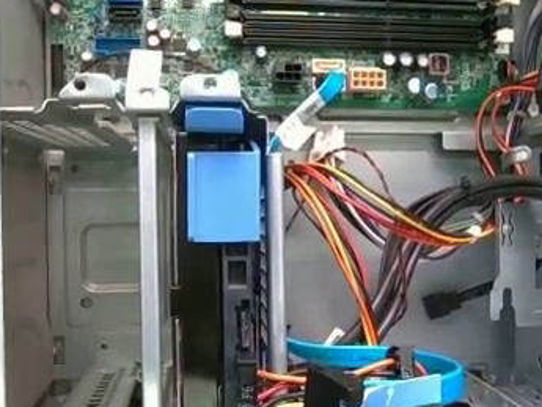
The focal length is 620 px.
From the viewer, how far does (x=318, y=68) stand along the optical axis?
31.6 cm

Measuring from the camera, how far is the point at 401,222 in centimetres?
26.5

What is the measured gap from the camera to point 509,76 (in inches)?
12.76

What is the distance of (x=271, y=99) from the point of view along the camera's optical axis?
321 millimetres

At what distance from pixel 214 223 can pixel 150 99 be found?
4.0cm

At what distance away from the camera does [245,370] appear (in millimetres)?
178

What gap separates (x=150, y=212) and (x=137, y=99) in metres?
0.032

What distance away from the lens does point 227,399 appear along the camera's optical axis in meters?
0.185

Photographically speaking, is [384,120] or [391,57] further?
[384,120]

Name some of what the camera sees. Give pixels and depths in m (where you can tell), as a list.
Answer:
- cables (369, 227)
- disk (220, 335): 0.185 m

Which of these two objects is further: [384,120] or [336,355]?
[384,120]

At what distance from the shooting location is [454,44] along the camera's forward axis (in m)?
0.324

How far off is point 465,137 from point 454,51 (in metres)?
0.047

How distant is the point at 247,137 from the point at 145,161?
32 mm

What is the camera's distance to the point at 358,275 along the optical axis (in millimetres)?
269

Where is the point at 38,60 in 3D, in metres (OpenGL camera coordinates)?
(-0.109, 0.067, -0.294)

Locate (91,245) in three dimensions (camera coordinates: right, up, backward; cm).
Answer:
(-9.3, -2.2, -32.6)

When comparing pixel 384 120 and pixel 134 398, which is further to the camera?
pixel 384 120
